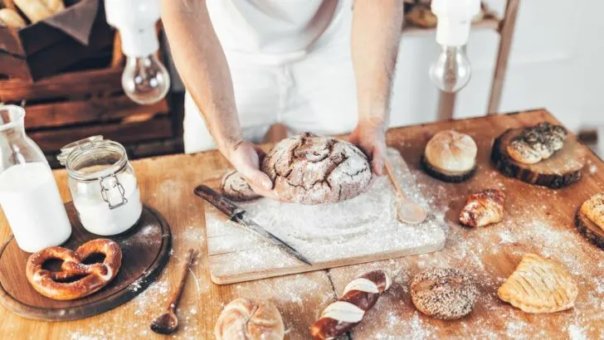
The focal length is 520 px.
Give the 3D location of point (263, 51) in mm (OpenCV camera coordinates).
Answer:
(-119, -368, 1615)

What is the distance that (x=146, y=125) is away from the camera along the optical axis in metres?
2.57

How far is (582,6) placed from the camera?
2775 millimetres

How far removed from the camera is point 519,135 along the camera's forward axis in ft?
4.99

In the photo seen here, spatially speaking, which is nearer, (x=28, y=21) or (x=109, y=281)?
(x=109, y=281)

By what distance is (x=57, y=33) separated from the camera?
2230mm

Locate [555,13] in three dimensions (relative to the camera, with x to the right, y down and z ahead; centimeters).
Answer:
(135, -84, 279)

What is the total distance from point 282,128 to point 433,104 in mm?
998

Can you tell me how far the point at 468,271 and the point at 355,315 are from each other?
0.31 metres

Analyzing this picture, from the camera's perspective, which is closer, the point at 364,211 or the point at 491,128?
the point at 364,211

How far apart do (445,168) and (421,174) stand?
7 cm

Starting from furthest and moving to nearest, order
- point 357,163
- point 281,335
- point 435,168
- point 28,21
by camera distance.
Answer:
point 28,21 > point 435,168 > point 357,163 > point 281,335

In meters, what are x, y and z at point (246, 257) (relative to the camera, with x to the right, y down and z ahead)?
(-0.12, 0.20, 1.17)

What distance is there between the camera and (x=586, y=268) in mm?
1163

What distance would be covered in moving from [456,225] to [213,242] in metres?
0.60

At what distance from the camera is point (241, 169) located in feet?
4.10

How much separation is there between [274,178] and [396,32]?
0.59m

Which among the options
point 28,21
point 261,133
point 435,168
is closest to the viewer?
point 435,168

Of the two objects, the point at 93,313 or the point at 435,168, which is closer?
the point at 93,313

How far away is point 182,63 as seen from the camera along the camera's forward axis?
1.30 m

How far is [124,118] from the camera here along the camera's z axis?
8.50 ft

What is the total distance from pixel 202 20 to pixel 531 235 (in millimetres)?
953

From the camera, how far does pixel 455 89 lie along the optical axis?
143cm
